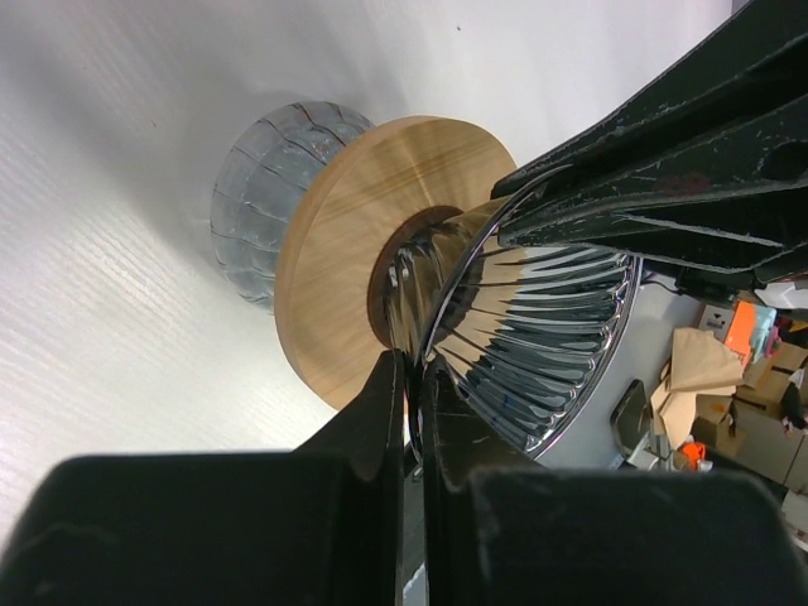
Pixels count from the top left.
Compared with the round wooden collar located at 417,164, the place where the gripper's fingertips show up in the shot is lower.
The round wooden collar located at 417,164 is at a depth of 6.3 in.
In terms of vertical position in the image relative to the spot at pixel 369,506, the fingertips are further up.
